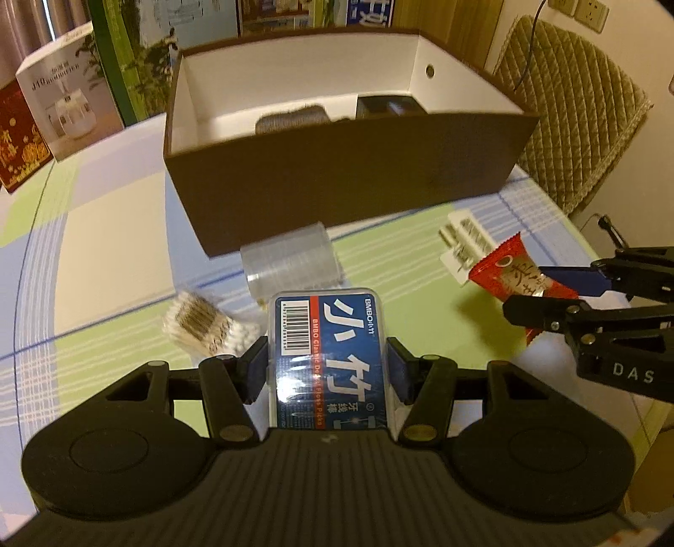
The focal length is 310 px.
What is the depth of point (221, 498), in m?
0.04
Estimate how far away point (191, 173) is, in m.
0.19
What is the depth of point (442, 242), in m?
0.29
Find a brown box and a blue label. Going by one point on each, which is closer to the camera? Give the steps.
Brown box: at (244, 187), depth ≈ 21.3 cm
Blue label: at (328, 348), depth ≈ 13.4 cm
Comparison: 13.4 < 21.3
Answer: blue label
